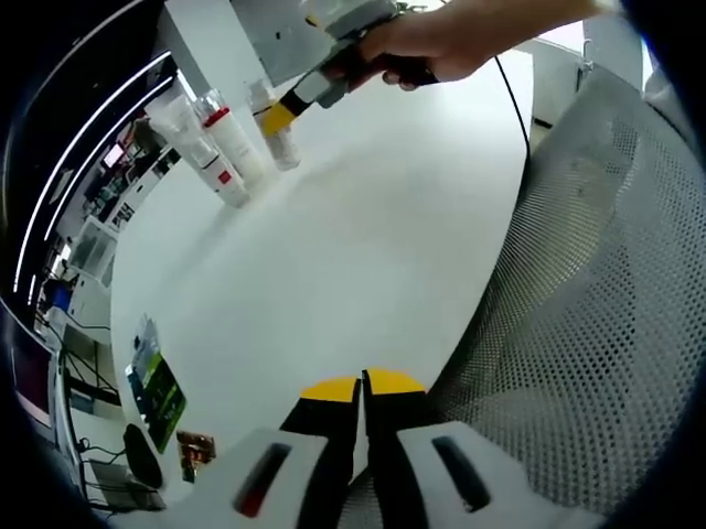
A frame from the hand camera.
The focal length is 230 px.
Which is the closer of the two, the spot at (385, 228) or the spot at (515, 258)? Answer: spot at (515, 258)
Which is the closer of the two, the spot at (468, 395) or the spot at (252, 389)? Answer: spot at (468, 395)
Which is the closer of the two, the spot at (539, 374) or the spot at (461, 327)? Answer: spot at (539, 374)
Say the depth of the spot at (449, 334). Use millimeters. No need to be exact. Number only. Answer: 143
